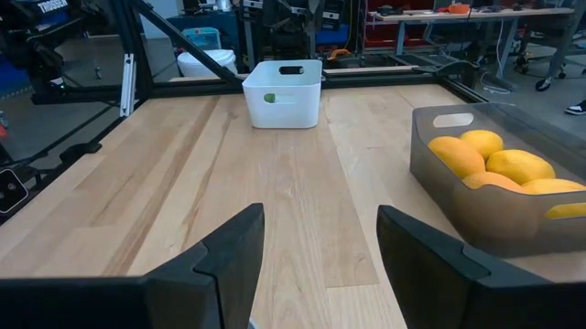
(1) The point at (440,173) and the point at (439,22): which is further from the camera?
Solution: the point at (439,22)
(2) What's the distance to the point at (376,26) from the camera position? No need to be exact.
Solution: Its depth is about 351 centimetres.
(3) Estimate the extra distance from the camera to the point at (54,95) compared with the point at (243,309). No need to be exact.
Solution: The point at (54,95) sits 65 centimetres further back.
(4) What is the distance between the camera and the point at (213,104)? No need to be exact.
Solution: The depth is 69 centimetres.
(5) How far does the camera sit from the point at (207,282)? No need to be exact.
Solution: The camera is 6 centimetres from the point at (207,282).
